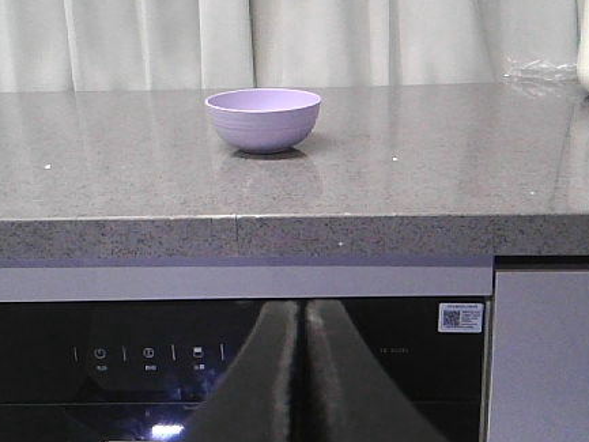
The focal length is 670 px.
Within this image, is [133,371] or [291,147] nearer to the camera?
[133,371]

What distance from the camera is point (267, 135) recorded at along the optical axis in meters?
0.73

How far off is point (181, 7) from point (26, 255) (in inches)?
26.58

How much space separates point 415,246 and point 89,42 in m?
0.82

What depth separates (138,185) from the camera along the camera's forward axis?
0.68 meters

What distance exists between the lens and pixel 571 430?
0.66 meters

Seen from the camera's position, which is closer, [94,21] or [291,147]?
[291,147]

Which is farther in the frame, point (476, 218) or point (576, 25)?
point (576, 25)

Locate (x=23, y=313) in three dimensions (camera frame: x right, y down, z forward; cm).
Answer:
(-25.4, 8.7, 64.8)

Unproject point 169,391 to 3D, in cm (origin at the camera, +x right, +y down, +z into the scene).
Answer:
(-12.2, 16.6, 67.3)

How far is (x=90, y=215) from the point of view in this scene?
60.2 cm

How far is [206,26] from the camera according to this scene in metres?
1.15

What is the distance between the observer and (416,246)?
58.3cm

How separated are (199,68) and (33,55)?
29.5cm

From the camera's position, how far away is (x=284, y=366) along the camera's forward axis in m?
0.09

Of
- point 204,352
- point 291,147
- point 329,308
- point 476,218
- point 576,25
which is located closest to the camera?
point 329,308

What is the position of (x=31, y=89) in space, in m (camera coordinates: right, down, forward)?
(-0.472, -0.238, 1.217)

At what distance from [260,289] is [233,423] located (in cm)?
54.7

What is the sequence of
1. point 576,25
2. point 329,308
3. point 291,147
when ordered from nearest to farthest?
point 329,308 < point 291,147 < point 576,25

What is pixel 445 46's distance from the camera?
1.15 metres

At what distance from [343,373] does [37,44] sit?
1236mm

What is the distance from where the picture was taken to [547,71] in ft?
3.75

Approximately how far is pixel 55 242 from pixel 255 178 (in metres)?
0.20
